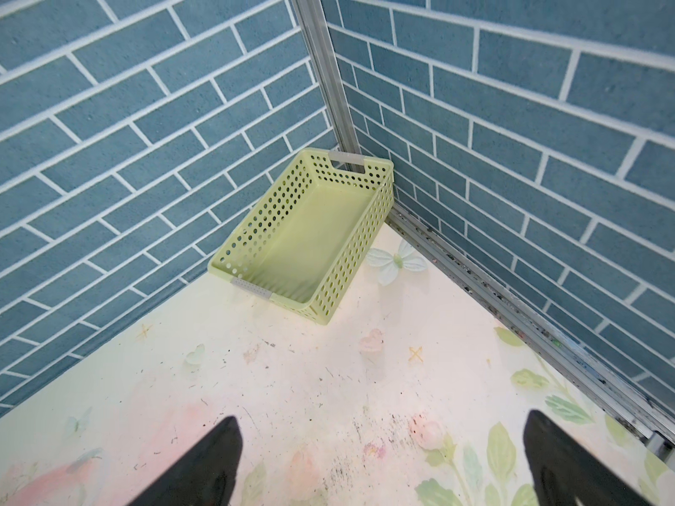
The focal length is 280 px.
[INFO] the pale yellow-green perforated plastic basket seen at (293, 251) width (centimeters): 22.4
